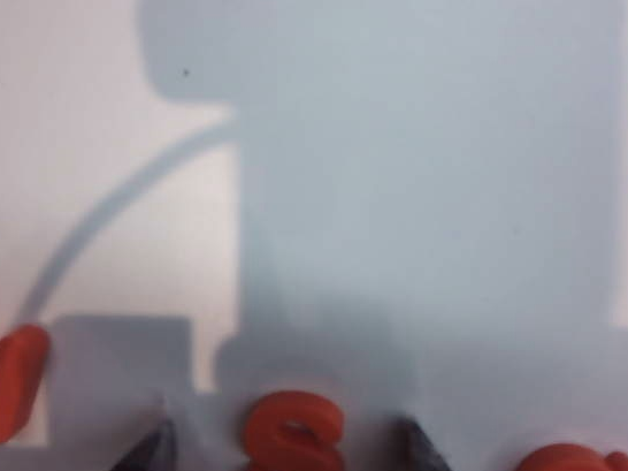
<question>The spot at pixel <481, 293> — depth?</question>
<answer>3.7 inches</answer>
<question>Is the spot at pixel <196, 40> less than 1 inch out from the lens?</question>
<answer>No</answer>
<question>How far is the spot at pixel <324, 54> from me, looking through this camera?</question>
<answer>3.5 inches</answer>
<question>Guess how far the spot at pixel <193, 392> is from the lens.</question>
<answer>4.0 inches</answer>
<question>How far off is the spot at pixel <163, 134> from whoever took this picture?</question>
<answer>3.7 inches</answer>
<question>Please report the distance between the lens and the spot at pixel <24, 35>.</question>
<answer>3.7 inches</answer>
<question>For the log: distance between the spot at pixel <481, 293> and the spot at pixel <163, 134>?</question>
<answer>2.5 inches</answer>
<question>Distance of the spot at pixel <596, 84> from the lens?</question>
<answer>3.4 inches</answer>
